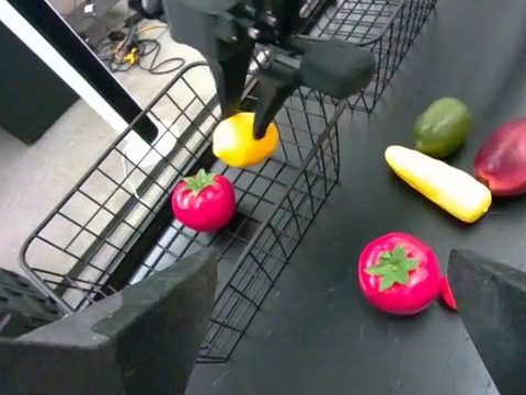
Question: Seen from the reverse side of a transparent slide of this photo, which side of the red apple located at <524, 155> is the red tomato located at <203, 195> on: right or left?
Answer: right

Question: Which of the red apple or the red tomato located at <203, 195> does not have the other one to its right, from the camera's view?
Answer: the red apple

